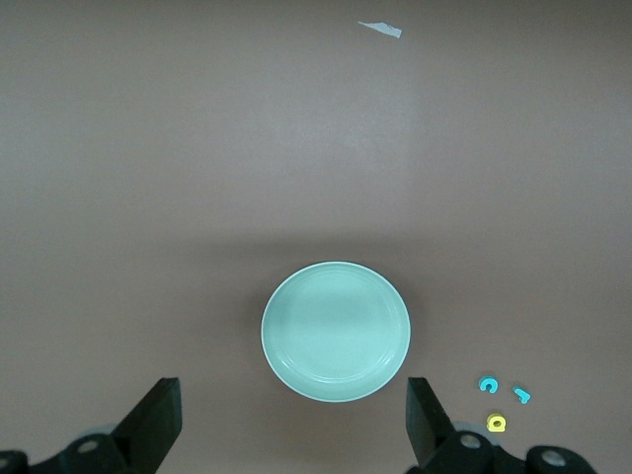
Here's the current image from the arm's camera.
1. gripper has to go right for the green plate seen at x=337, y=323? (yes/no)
yes
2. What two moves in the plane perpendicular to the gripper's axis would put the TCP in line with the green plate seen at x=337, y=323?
3.5 centimeters right, then 8.3 centimeters down
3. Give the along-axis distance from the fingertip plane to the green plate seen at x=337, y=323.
35.8 centimeters
